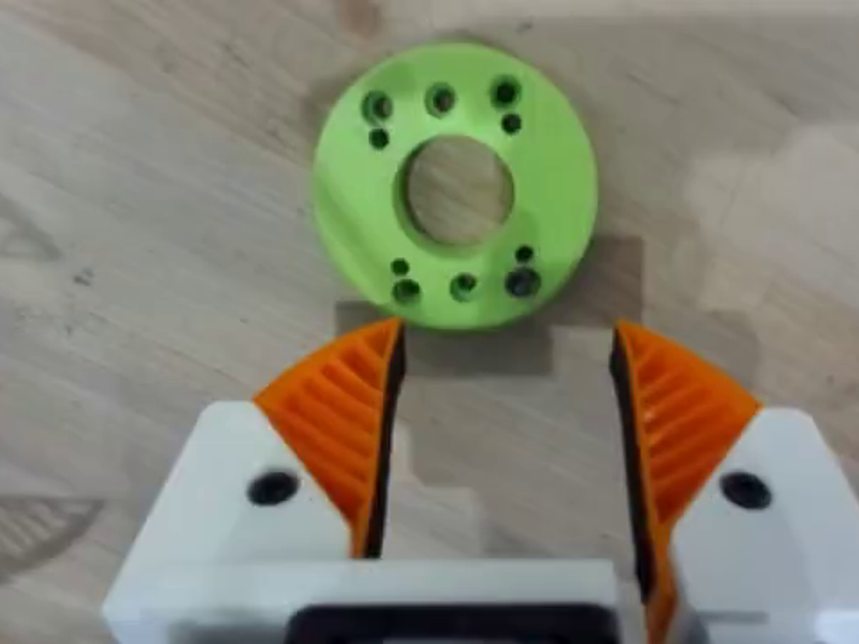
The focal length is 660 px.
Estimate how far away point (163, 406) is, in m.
0.242
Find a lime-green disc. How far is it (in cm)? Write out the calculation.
Position in the image: (453, 88)
Edge pixels: (455, 43), (455, 328)
Size in pixels = 328 - 43 = 285 px
True size ≈ 8.5 cm
Distance = focal length × true size / size in pixels = 660 × 8.5 / 285 = 19.7 cm
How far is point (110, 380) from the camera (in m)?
0.238
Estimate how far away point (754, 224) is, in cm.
22.5
